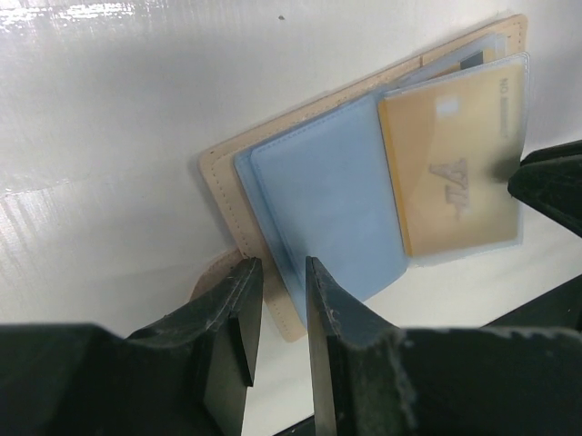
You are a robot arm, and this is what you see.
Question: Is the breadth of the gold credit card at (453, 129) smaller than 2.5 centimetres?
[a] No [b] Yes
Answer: [a]

